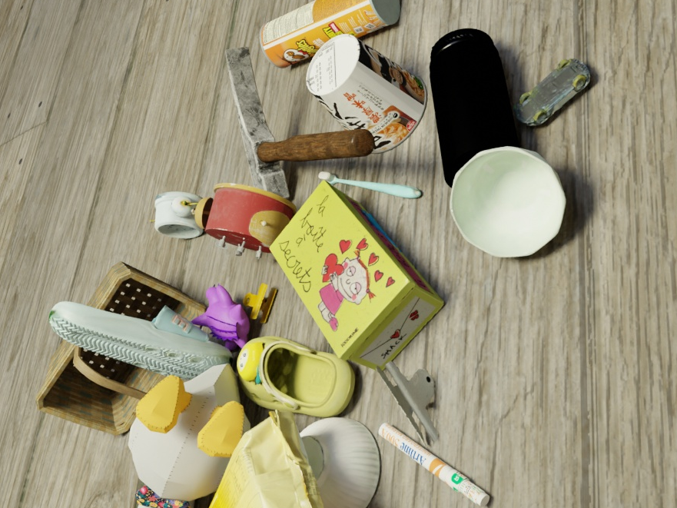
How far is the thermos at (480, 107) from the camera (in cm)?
81.4
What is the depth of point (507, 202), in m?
0.705
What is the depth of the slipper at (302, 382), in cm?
86.1
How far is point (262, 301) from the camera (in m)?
0.961
